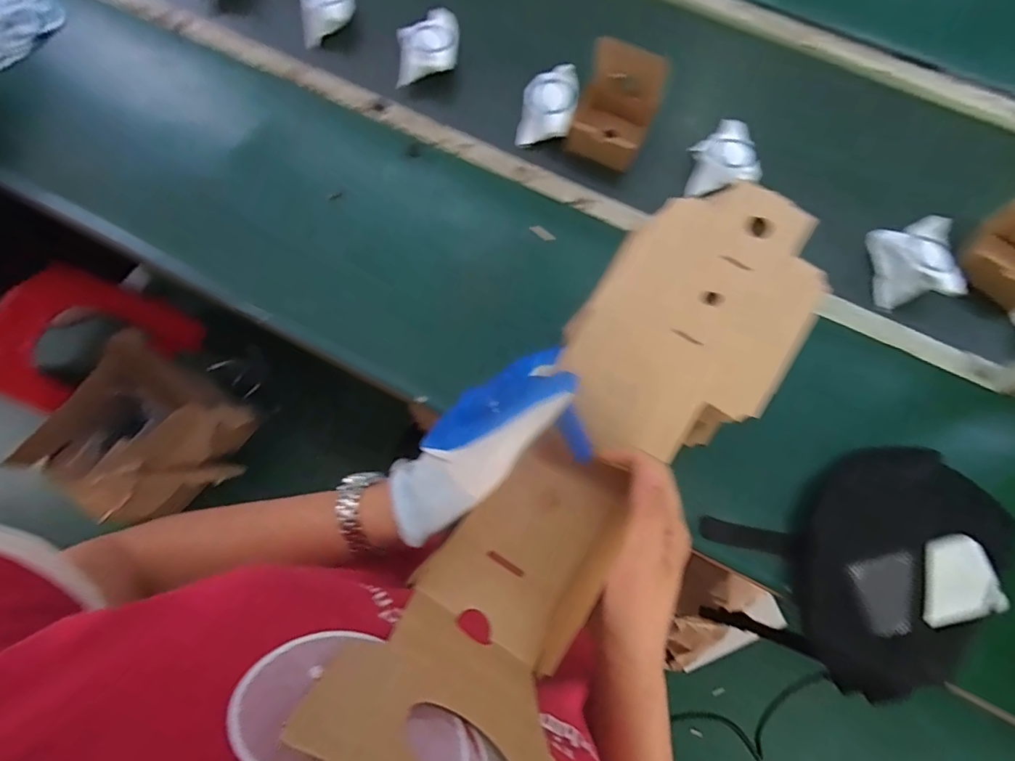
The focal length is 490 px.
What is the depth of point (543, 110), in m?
0.70
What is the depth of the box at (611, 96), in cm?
68.6
